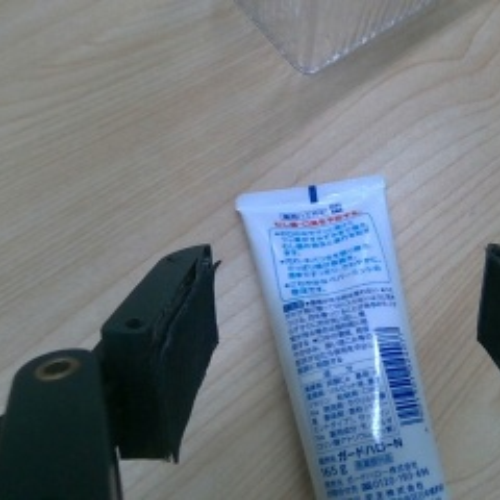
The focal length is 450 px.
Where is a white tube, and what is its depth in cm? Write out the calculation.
Position in the image: (338, 344)
Edge pixels: (282, 359), (406, 334)
Size in pixels = sqrt((406 - 282)^2 + (359 - 334)^2) = 126 px
Real size ≈ 4.4 cm
Depth = focal length * real size / size in pixels = 450 * 4.4 / 126 = 15.7 cm
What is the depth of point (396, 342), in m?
0.152
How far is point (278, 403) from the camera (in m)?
0.169
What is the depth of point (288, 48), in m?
0.205
